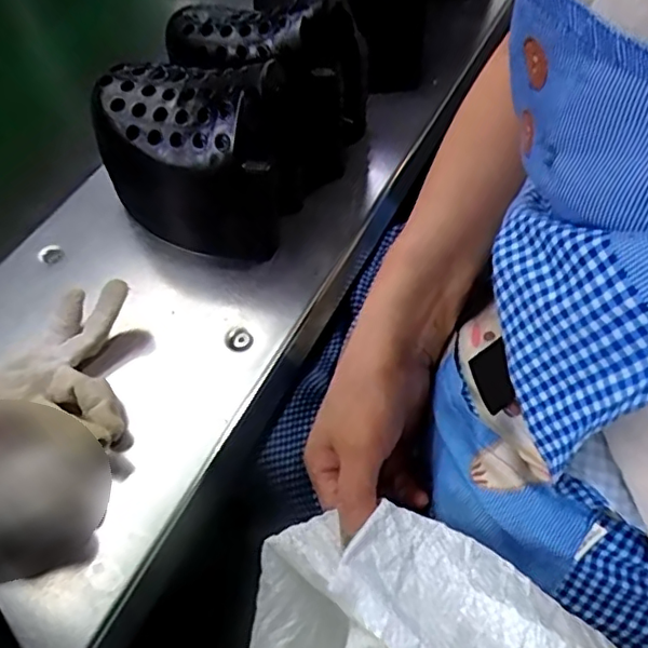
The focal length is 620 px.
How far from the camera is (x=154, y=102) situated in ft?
1.331

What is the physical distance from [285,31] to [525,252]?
0.883ft

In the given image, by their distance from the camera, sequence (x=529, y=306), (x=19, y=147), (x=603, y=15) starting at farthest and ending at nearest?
1. (x=19, y=147)
2. (x=529, y=306)
3. (x=603, y=15)

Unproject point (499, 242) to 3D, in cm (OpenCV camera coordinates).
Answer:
(7.0, -3.2, 24.7)

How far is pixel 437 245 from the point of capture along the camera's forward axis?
358 millimetres

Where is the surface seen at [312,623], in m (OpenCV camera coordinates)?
(-0.006, 0.160, 0.331)

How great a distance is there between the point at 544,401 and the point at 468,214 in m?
0.159

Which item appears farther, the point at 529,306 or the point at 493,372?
the point at 493,372

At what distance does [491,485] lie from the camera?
12.19 inches

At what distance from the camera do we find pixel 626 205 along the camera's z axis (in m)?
0.187

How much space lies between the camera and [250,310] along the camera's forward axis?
1.424 ft

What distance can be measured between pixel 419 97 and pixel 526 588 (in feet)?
1.432

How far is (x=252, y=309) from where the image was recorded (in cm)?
43.4

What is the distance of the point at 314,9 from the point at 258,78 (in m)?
0.074

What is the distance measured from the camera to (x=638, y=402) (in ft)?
0.606

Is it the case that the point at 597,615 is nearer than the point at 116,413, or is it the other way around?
the point at 597,615

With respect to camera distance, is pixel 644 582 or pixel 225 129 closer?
pixel 644 582

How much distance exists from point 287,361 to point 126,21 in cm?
57.8

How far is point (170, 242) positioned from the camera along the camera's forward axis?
487mm

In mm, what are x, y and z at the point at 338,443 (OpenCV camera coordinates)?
(8, 65, 335)

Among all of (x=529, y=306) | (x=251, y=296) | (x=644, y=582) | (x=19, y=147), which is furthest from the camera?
(x=19, y=147)

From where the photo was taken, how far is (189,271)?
45.9cm
